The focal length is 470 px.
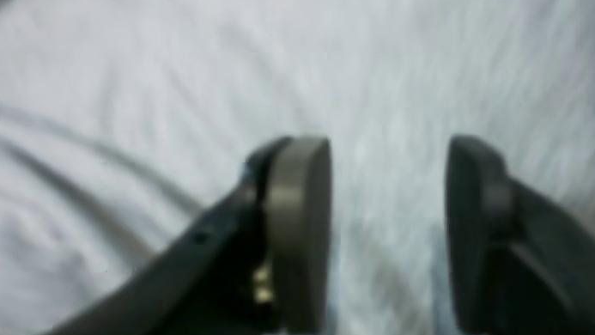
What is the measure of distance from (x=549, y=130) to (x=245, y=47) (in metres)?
0.12

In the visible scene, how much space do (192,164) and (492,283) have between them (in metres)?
0.14

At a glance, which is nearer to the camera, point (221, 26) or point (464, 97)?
point (464, 97)

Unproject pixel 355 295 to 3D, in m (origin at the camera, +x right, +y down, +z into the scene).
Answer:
(0.020, 0.044, 0.160)

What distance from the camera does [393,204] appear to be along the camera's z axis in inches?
6.21

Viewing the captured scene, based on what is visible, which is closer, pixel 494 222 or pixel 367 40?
pixel 494 222

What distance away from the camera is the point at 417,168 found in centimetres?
15.4

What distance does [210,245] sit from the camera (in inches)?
3.27

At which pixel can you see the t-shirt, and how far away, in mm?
(434, 15), 160 mm

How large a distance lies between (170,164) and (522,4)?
0.14m

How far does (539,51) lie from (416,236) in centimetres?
7.1

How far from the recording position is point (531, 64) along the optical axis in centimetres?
14.0

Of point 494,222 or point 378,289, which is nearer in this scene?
point 494,222

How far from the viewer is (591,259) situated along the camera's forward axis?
0.06m

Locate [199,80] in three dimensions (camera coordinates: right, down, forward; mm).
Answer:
(-39, -36, 212)

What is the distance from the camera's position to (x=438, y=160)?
15.1 centimetres

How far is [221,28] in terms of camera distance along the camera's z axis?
21.0 cm

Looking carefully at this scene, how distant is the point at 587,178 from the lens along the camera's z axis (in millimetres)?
126
